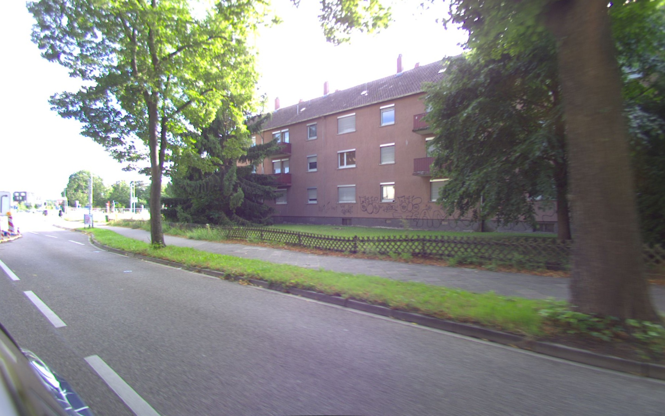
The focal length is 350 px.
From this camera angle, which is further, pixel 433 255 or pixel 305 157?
pixel 305 157

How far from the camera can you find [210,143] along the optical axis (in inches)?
1082

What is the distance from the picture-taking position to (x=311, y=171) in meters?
33.6

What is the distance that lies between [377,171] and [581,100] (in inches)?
854

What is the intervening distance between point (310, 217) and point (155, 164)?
19.0 meters

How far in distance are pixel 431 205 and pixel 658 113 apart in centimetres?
1458

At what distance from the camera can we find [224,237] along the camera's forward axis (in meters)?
16.3

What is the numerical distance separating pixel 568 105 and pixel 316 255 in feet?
28.1

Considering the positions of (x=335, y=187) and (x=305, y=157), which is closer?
(x=335, y=187)

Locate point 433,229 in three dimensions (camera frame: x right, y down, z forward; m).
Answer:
(7.01, 1.44, 22.87)

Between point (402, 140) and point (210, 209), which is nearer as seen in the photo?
point (402, 140)

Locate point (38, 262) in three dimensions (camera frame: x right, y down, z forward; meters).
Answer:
(-9.56, 1.78, 11.45)

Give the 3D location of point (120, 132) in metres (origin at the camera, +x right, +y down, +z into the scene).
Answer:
(-7.67, -2.66, 12.83)

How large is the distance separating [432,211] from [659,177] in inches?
583

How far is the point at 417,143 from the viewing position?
929 inches

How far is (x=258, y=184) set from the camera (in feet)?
99.8

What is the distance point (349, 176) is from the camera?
27.5m

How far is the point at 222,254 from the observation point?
479 inches

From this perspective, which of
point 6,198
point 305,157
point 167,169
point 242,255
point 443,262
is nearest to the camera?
point 443,262

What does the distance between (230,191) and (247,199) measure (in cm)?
275

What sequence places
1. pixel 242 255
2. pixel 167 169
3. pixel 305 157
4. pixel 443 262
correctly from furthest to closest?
pixel 305 157 > pixel 167 169 > pixel 242 255 > pixel 443 262

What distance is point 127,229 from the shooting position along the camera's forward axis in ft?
102

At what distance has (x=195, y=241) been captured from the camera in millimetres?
16956
